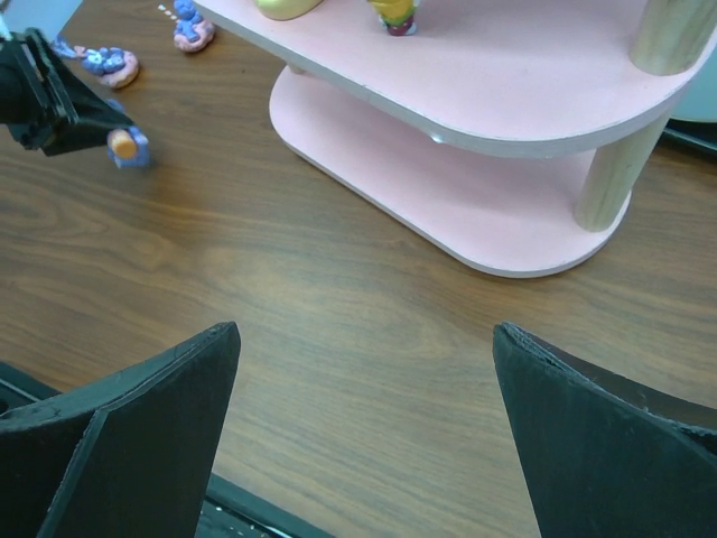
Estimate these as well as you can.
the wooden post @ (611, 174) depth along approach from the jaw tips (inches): 5.9
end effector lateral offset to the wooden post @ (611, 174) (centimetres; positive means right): 15.9
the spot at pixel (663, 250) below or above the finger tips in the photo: above
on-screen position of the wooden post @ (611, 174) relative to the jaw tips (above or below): above
